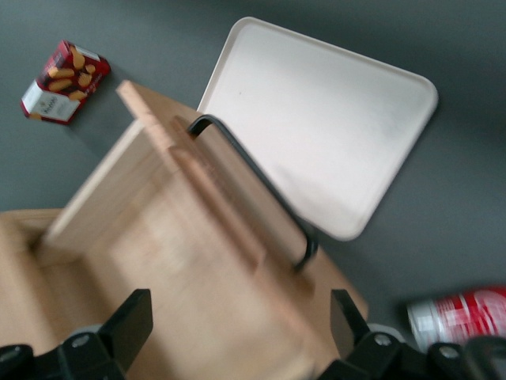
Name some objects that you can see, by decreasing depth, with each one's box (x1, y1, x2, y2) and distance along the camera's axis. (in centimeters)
red snack box: [21, 40, 111, 125], 65.3 cm
white rectangular tray: [198, 17, 437, 240], 49.8 cm
red soda can: [408, 287, 506, 352], 39.1 cm
wooden drawer box: [0, 82, 366, 380], 35.8 cm

